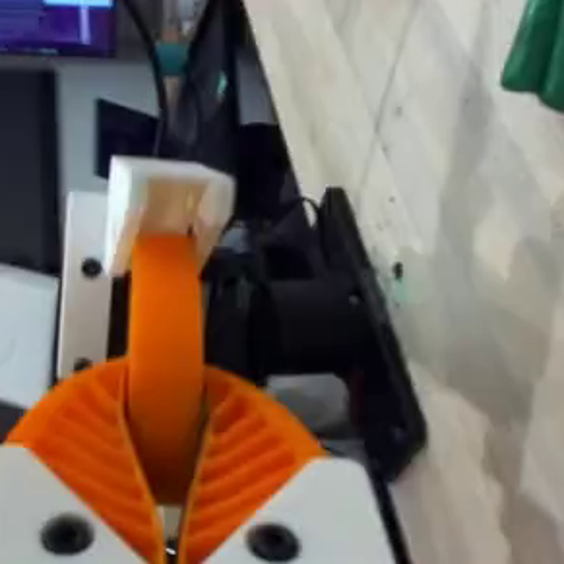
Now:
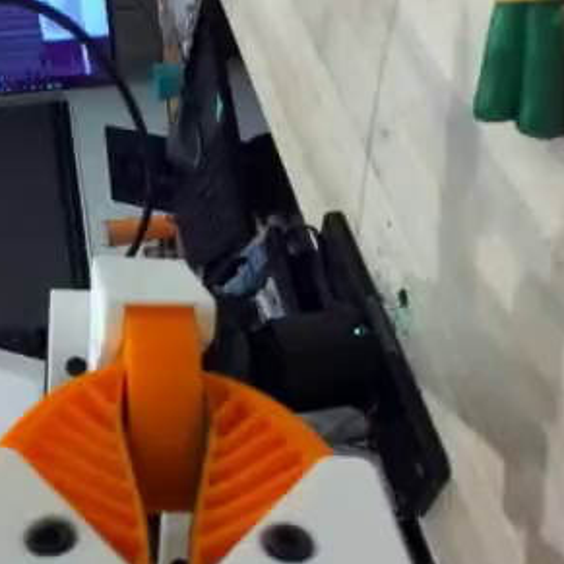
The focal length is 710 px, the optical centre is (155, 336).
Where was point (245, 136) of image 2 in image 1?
[244, 119]
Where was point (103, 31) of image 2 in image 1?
[105, 3]
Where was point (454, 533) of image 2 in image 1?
[424, 496]
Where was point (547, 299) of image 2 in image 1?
[545, 267]
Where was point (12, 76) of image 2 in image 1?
[8, 35]
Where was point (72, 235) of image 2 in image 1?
[51, 206]
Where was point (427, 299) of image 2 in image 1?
[421, 271]
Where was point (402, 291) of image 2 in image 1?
[397, 264]
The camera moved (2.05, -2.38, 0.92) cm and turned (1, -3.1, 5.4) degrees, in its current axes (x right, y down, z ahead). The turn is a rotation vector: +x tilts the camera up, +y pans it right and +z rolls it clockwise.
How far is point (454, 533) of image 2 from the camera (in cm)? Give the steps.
Same point in image 1: (424, 496)
Lens distortion: small
With the camera's turn undone = (424, 496) rotated by (-1, 3.1, -5.4) degrees = (485, 484)
Disparity in y = 484 - 533 = -49 px
Pixels from centre = 484 - 336 = 148 px
Depth = (focal length * move down - pixels from centre * move ahead) / disparity = (710 * (-2.38) - 148 * 0.92) / (-49) = (-1689.8 - 136.16) / (-49) = -1825.96 / (-49) = 37.3 cm
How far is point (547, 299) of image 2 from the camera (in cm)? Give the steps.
Same point in image 1: (545, 267)
Lens distortion: small
With the camera's turn undone = (545, 267) rotated by (-1, 3.1, -5.4) degrees = (588, 238)
Disparity in y = 238 - 299 = -61 px
Pixels from centre = 238 - 336 = -98 px
Depth = (focal length * move down - pixels from centre * move ahead) / disparity = (710 * (-2.38) - (-98) * 0.92) / (-61) = (-1689.8 - (-90.16)) / (-61) = -1599.64 / (-61) = 26.2 cm
